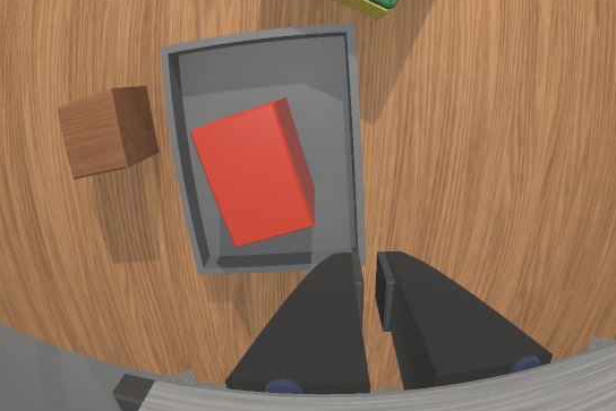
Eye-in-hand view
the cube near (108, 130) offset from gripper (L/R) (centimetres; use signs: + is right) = -11.7
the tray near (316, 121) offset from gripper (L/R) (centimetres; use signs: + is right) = -1.8
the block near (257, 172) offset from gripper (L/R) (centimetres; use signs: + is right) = -3.9
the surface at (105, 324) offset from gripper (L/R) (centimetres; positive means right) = -19.5
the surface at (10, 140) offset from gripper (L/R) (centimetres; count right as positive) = -25.0
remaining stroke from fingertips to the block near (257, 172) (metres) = 0.033
